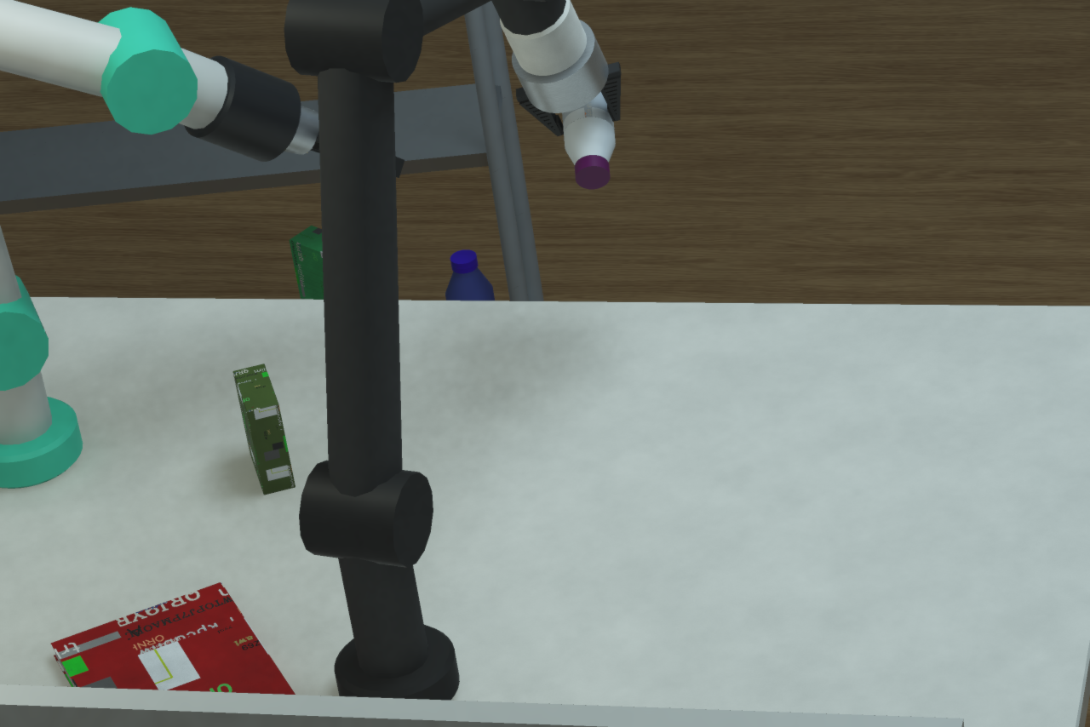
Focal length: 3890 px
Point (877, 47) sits 18.5 feet from the camera.
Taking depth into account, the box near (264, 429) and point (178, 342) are 1.0 feet apart.
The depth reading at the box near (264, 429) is 11.0 feet.
